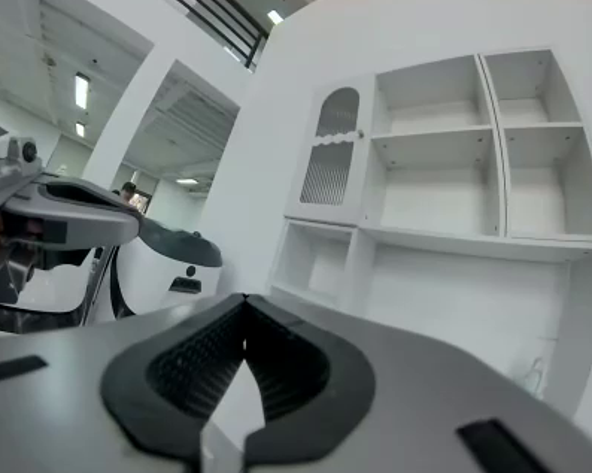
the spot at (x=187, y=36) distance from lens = 1.269 meters
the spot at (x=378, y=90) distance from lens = 0.794 meters
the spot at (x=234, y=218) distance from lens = 1.500 meters
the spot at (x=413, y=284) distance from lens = 0.816 meters
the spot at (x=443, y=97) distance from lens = 0.791 meters
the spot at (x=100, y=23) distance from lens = 0.832 meters
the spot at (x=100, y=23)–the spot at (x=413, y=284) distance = 2.671 meters
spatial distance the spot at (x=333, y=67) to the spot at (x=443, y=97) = 0.813 meters
